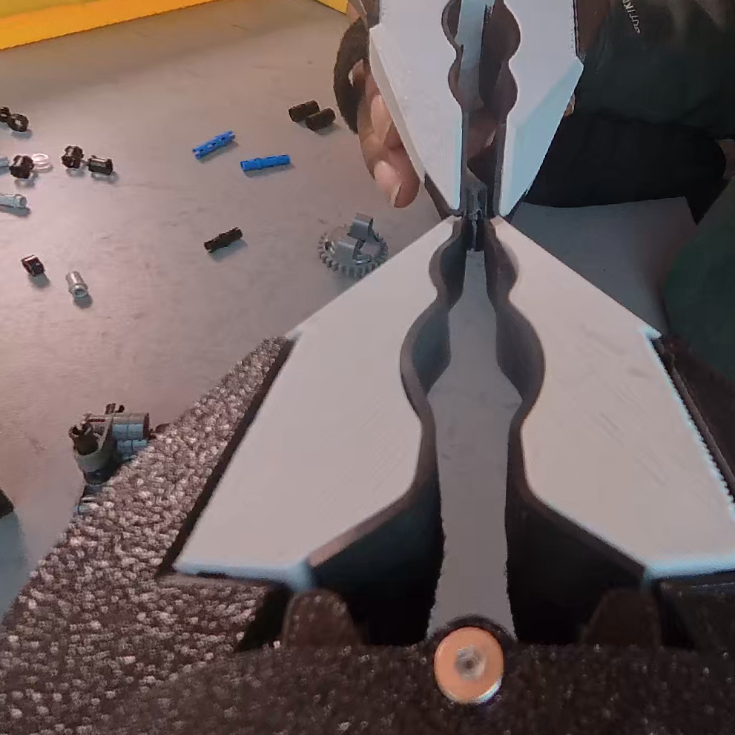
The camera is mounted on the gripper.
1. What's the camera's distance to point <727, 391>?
Around 3.1 inches
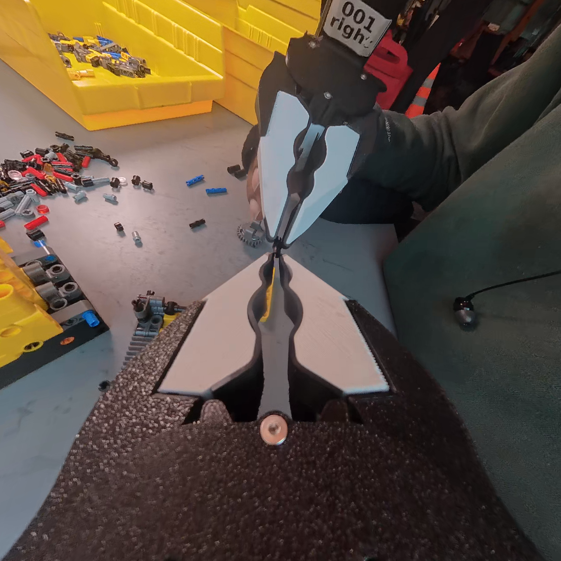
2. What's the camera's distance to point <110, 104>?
Around 10.2 inches
